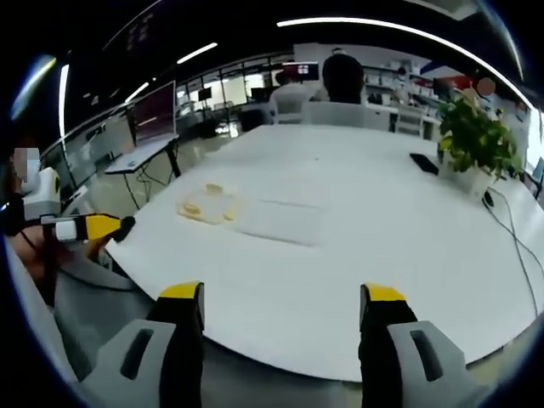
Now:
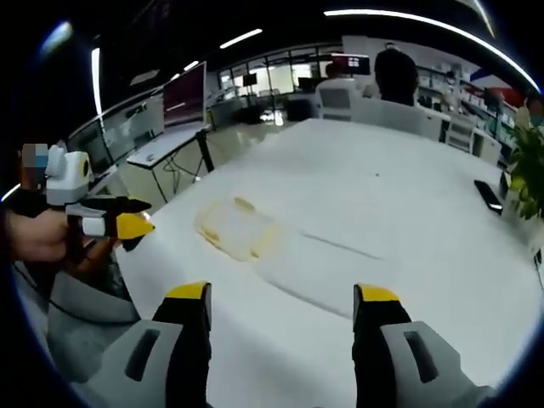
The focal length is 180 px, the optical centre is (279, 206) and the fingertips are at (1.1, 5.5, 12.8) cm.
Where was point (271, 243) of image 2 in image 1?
[239, 209]
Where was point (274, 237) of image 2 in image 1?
[240, 205]
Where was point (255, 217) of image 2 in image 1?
[224, 196]
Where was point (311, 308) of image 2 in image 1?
[276, 243]
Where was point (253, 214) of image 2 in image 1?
[222, 195]
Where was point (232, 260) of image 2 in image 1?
[209, 225]
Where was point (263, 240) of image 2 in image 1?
[233, 209]
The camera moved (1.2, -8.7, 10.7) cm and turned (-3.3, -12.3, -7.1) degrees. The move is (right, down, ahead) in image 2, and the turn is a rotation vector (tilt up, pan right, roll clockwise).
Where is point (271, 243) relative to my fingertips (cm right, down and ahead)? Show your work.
Match in image 1: (239, 209)
Lens distortion: small
Corrected for the turn = (239, 209) rotated by (3.3, 12.3, 7.1) degrees = (279, 196)
Parallax in y = 196 - 243 = -47 px
Pixels from centre = 196 - 206 = -10 px
Depth = (focal length * move down - pixels from centre * move ahead) / parallax = (180 * (-8.7) - (-10) * 10.7) / (-47) = (-1566 - (-107)) / (-47) = -1459 / (-47) = 31.0 cm
Right of the camera = (x - centre x) * depth / focal length = (271 - 279) * 31.0 / 180 = -1.4 cm
Down from the camera = (y - centre y) * depth / focal length = (243 - 206) * 31.0 / 180 = 6.4 cm
Offset = (right, down, depth) - fingertips = (-1.4, 6.4, 31.0) - (1.1, 5.5, 12.8) = (-2.5, 0.9, 18.2) cm
Between the fingers? no
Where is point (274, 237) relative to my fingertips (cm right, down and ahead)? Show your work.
Match in image 1: (240, 205)
Lens distortion: small
Corrected for the turn = (240, 205) rotated by (3.3, 12.3, 7.1) degrees = (280, 192)
Parallax in y = 192 - 237 = -45 px
Pixels from centre = 192 - 206 = -14 px
Depth = (focal length * move down - pixels from centre * move ahead) / parallax = (180 * (-8.7) - (-14) * 10.7) / (-45) = (-1566 - (-149.8)) / (-45) = -1416.2 / (-45) = 31.5 cm
Right of the camera = (x - centre x) * depth / focal length = (274 - 279) * 31.5 / 180 = -0.9 cm
Down from the camera = (y - centre y) * depth / focal length = (237 - 206) * 31.5 / 180 = 5.4 cm
Offset = (right, down, depth) - fingertips = (-0.9, 5.4, 31.5) - (1.1, 5.5, 12.8) = (-2.0, -0.1, 18.7) cm
Between the fingers? no
